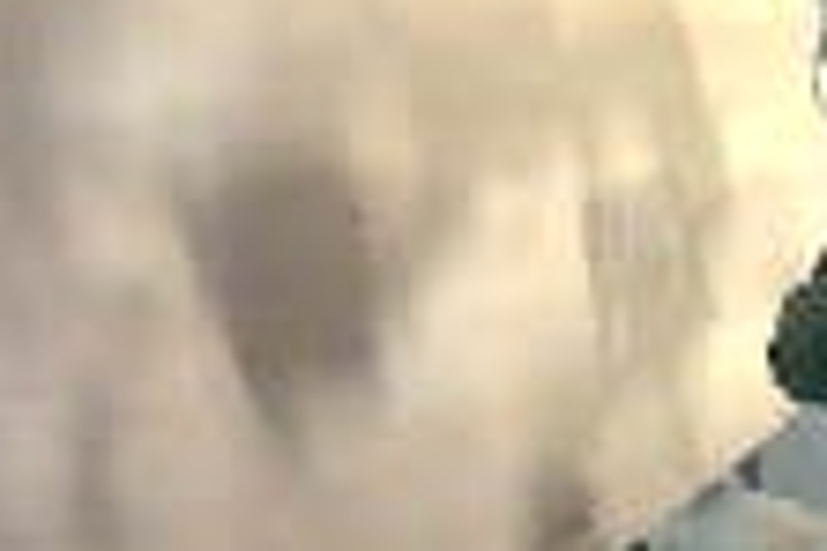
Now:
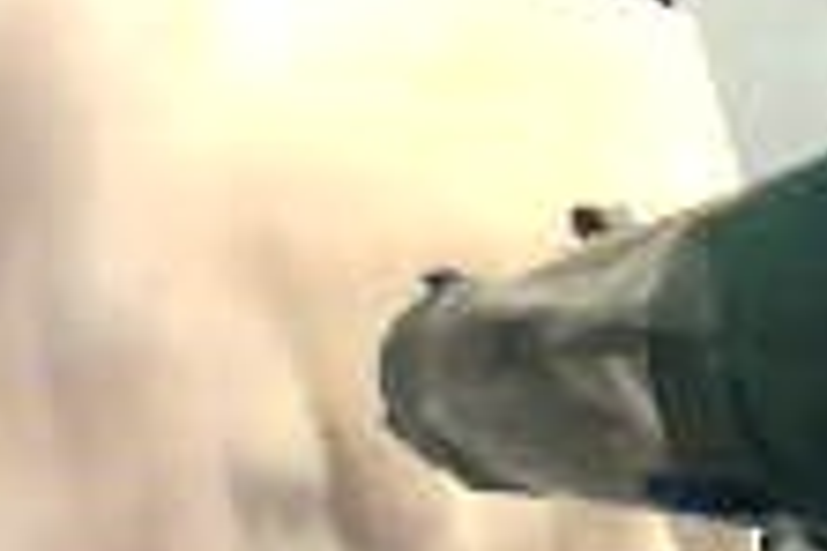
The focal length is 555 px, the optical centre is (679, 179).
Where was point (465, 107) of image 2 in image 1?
out of view
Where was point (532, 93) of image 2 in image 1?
out of view
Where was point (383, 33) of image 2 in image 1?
out of view
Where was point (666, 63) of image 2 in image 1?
out of view
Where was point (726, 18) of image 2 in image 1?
out of view
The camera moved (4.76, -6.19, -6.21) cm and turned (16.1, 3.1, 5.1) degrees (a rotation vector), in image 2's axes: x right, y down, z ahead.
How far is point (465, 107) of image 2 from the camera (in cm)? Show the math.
In image 1: out of view, so can't triangulate
Depth ≈ 50.4 cm
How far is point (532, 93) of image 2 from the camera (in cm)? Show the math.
In image 1: out of view, so can't triangulate
Depth ≈ 57.8 cm
